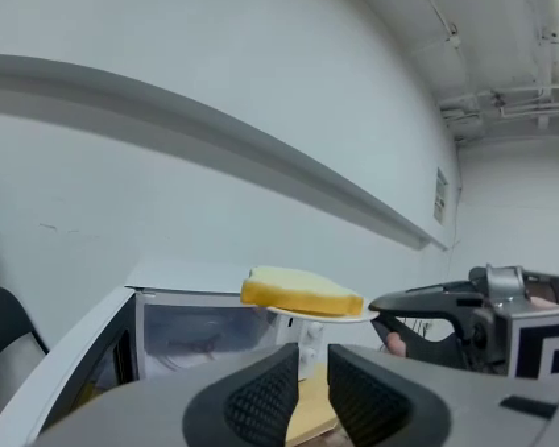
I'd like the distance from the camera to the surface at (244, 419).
5.7 cm

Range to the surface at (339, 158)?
96.0 cm

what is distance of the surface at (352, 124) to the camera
102.2 cm

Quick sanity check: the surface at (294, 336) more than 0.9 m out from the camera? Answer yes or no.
no

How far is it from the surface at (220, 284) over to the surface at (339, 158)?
82.9 cm

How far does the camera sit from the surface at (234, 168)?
86.2 cm

